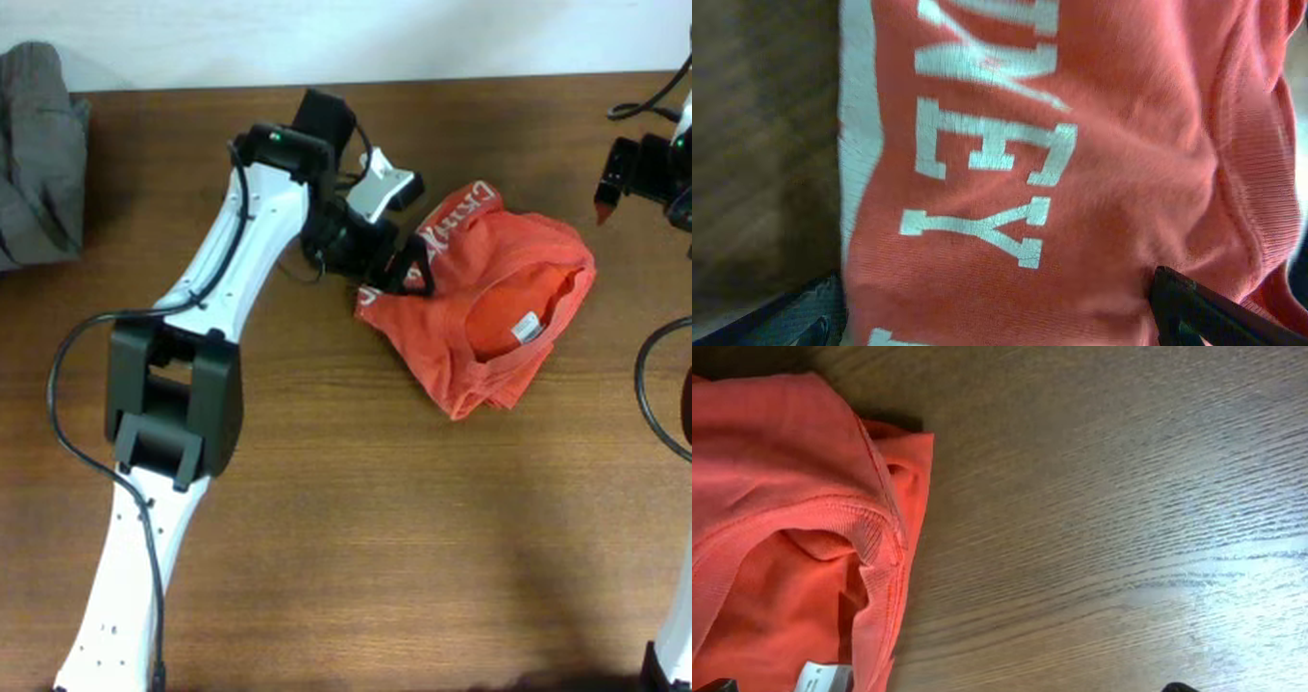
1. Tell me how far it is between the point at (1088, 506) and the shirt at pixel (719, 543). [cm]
16.9
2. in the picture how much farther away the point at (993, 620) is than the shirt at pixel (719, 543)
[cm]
9.8
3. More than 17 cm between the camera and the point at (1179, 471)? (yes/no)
Yes
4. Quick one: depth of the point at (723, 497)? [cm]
15.8
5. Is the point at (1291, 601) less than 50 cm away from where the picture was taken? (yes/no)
Yes
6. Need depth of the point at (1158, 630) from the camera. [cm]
26.3
